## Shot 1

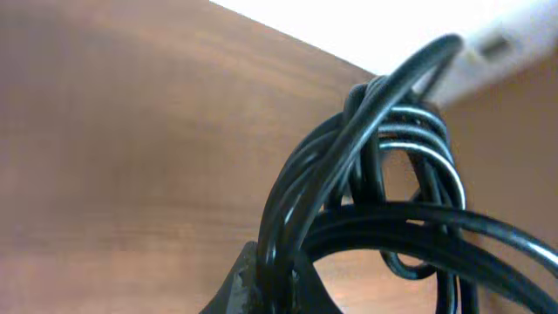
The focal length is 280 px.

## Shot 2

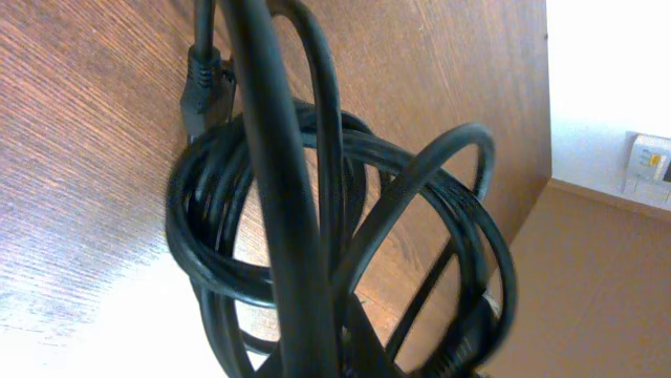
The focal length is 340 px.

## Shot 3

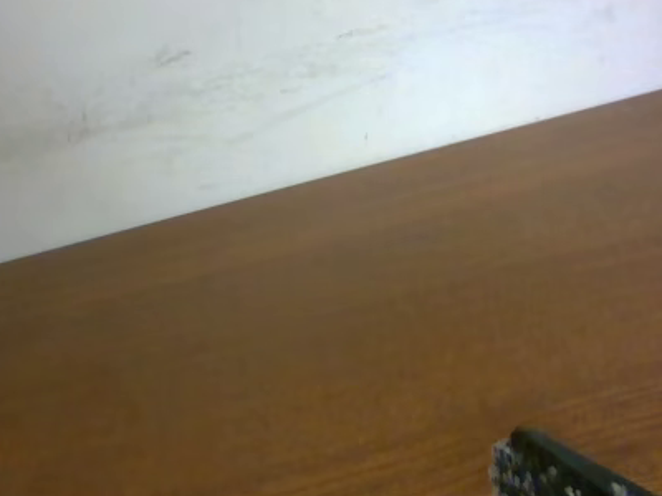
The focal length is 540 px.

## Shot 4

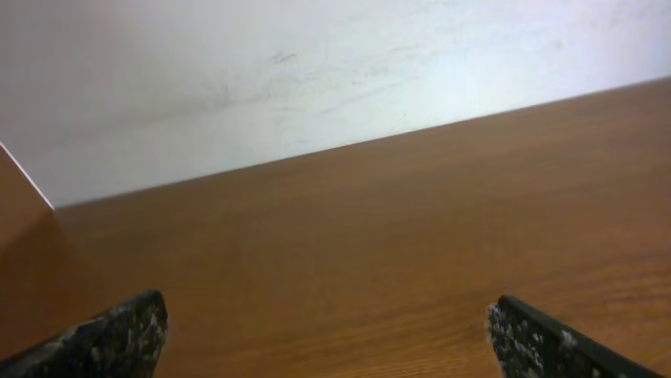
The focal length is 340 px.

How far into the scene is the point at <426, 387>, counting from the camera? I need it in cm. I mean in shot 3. ~32.9 centimeters.
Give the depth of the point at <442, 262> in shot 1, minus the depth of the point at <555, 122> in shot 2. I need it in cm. -59.6 centimeters.
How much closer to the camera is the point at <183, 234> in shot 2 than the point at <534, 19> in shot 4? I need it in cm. 43.2 centimeters.
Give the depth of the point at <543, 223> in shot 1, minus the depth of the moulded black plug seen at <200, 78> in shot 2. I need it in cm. 47.5 centimeters.
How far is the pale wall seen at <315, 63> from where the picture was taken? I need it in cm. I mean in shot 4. ~55.8 centimeters.
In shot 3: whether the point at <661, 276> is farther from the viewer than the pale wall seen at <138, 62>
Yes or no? No.
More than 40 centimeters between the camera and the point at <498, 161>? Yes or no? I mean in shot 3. Yes.
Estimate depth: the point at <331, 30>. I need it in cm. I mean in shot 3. ~56.0 centimeters.
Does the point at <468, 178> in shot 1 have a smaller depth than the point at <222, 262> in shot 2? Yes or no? No.
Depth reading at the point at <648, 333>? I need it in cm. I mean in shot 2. ~63.4 centimeters.
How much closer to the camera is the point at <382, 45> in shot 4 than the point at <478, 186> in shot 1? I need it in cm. 24.8 centimeters.
